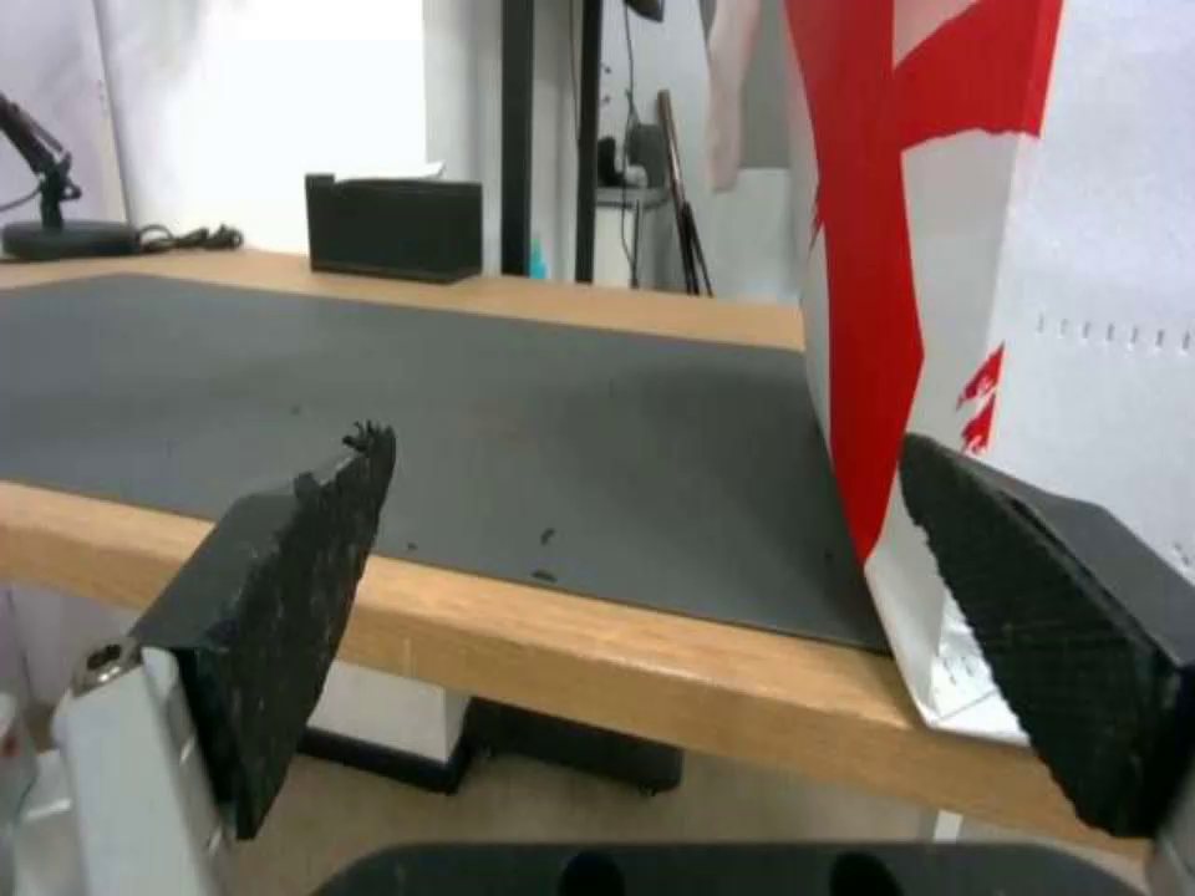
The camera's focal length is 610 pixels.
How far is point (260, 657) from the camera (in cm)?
8.3
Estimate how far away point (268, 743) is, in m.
0.085
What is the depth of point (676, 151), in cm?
271.7
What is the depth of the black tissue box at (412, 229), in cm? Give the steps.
Real size ≈ 22.6 cm
Opposite edges: (307, 224), (480, 233)
Size in the image = √((480 - 307)² + (233 - 224)²) = 173 px
Distance = focal length · real size / size in the image = 610 · 22.6 / 173 = 79.7 cm
